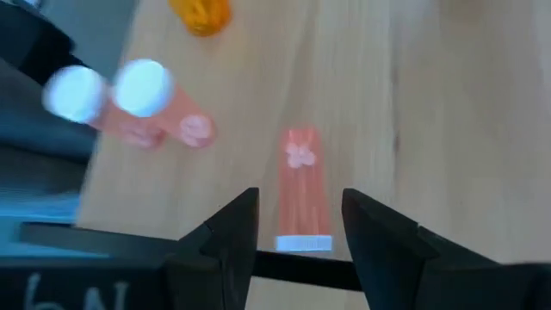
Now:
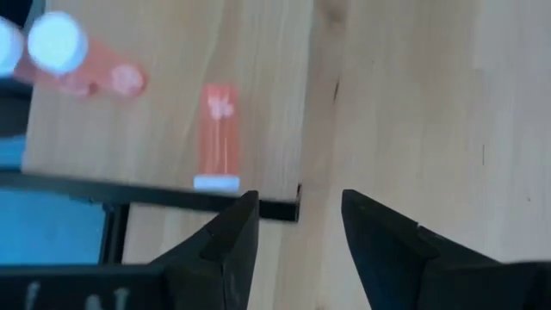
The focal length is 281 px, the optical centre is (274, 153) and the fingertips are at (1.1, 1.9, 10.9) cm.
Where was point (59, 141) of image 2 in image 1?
[117, 196]
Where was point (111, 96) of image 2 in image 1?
[176, 147]
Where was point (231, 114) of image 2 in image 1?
[313, 164]
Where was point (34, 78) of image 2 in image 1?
[102, 128]
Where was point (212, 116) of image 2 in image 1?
[291, 165]
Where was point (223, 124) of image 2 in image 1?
[305, 175]
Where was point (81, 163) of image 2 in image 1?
[135, 223]
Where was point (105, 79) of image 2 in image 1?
[175, 128]
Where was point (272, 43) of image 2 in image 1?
[352, 87]
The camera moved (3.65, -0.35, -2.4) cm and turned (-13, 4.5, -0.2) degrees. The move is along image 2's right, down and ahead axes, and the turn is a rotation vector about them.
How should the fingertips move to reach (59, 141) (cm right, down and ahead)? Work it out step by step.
Same point in image 1: (117, 196)
Lens distortion: small
With the camera's turn undone = (117, 196) rotated by (13, -4.5, 0.2) degrees = (88, 132)
Disparity in x = 88 − 59 = 29 px
Pixels from centre = 88 − 274 = -186 px
Depth = (focal length × move right − pixels from centre × move ahead) ÷ disparity = (281 × 3.65 − (-186) × (-2.4)) ÷ 29 = (1025.65 − 446.4) ÷ 29 = 579.25 ÷ 29 = 20.0 cm
Right of the camera ≈ -15.5 cm
Down from the camera ≈ -0.8 cm
From the fingertips = (right, down, depth) − fingertips = (-15.5, -0.8, 20.0) − (1.1, 1.9, 10.9) = (-16.6, -2.7, 9.1) cm
Is that point where the fingertips would close? no
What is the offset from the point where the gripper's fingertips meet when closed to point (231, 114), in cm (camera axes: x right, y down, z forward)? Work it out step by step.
Same point in image 1: (313, 164)
Lens distortion: small
With the camera's turn undone = (313, 164) rotated by (13, -4.5, 0.2) degrees = (291, 100)
Disparity in x = 291 − 231 = 60 px
Pixels from centre = 291 − 274 = 17 px
Depth = (focal length × move right − pixels from centre × move ahead) ÷ disparity = (281 × 3.65 − 17 × (-2.4)) ÷ 60 = (1025.65 − (-40.8)) ÷ 60 = 1066.45 ÷ 60 = 17.8 cm
Right of the camera = (x − centre x) × depth ÷ focal length = (231 − 274) × 17.8 ÷ 281 = -2.7 cm
Down from the camera = (y − centre y) × depth ÷ focal length = (114 − 153) × 17.8 ÷ 281 = -2.5 cm
From the fingertips = (right, down, depth) − fingertips = (-2.7, -2.5, 17.8) − (1.1, 1.9, 10.9) = (-3.8, -4.4, 6.9) cm
Is that point where the fingertips would close? no
